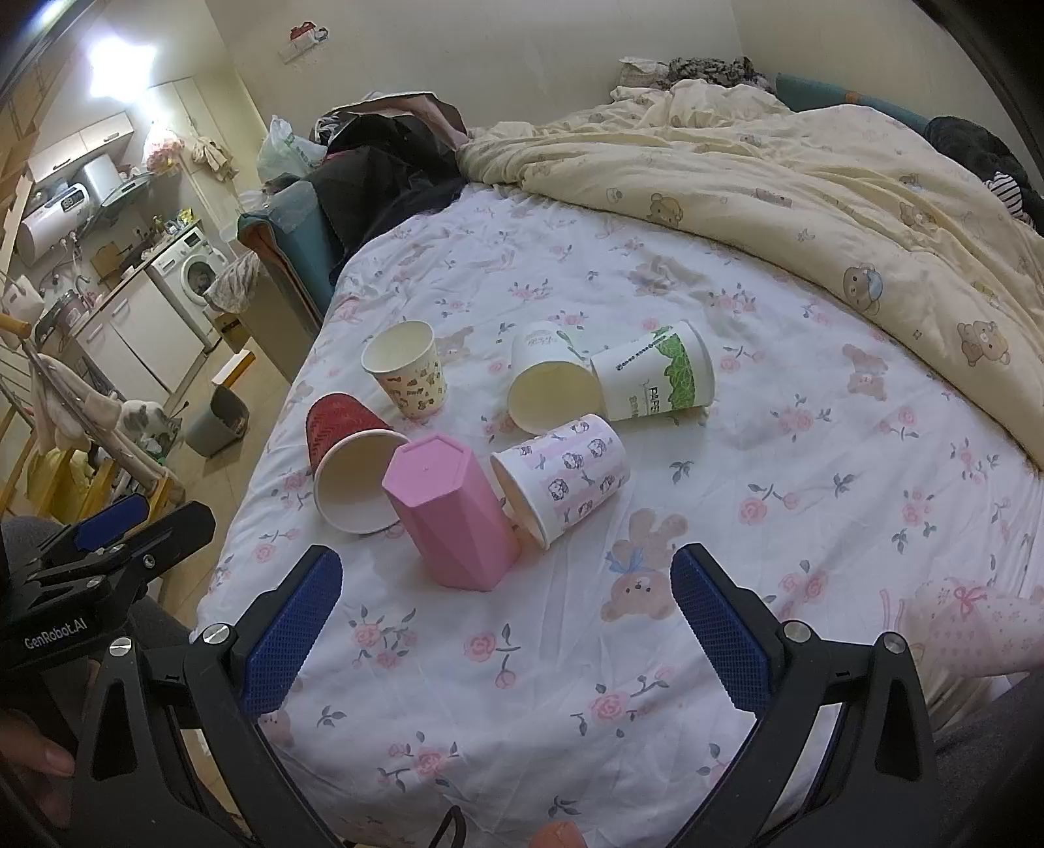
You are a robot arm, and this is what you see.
Which lies at the greater depth: the white floral bedsheet located at 839,478 or the cream blanket located at 705,136?
(1) the cream blanket (2) the white floral bedsheet
1
What's the distance to the pink cup located at 440,493 from the camera position?
(1) 102 millimetres (2) 385 millimetres (3) 748 millimetres (4) 198 millimetres
4
Tell me how wide the pink cup located at 440,493 is.
(1) 193 millimetres (2) 101 millimetres (3) 53 millimetres (4) 28 millimetres
3
